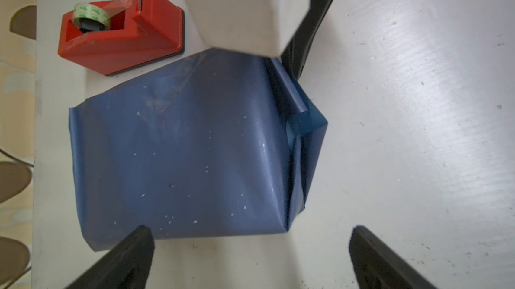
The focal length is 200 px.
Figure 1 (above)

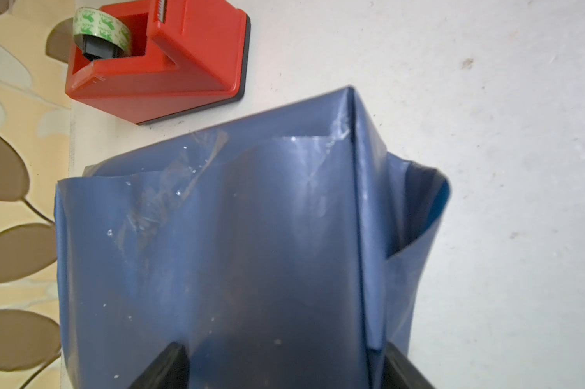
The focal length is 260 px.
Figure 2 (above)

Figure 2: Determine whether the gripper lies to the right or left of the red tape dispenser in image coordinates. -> right
